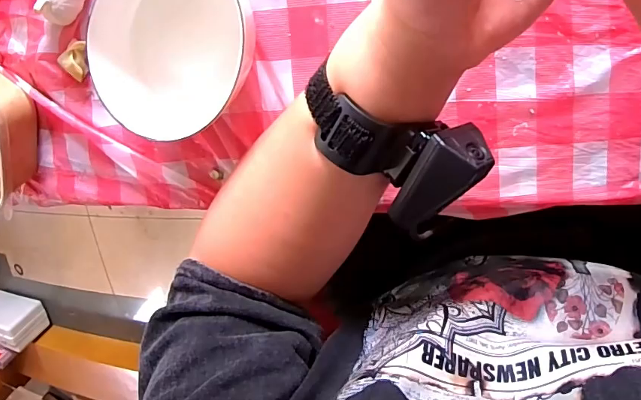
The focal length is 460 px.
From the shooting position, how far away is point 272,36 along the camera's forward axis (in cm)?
32.1

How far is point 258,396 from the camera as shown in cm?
26.1

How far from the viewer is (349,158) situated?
24.2 centimetres

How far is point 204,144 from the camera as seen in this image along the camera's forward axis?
366 millimetres

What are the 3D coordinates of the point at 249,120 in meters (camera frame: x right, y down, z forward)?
(-0.056, -0.059, 0.351)

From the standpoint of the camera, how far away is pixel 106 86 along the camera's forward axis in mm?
291

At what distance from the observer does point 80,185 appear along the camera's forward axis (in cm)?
40.9

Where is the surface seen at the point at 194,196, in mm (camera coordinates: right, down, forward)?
(-107, 0, 381)

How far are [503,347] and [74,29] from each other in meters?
0.423

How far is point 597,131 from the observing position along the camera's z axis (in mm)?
299

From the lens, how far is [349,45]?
0.226m

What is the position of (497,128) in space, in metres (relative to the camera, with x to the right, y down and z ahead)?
(0.128, -0.051, 0.314)

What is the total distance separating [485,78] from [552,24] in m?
0.064

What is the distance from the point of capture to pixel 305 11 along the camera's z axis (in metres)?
0.312

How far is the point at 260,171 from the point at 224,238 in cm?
5.9
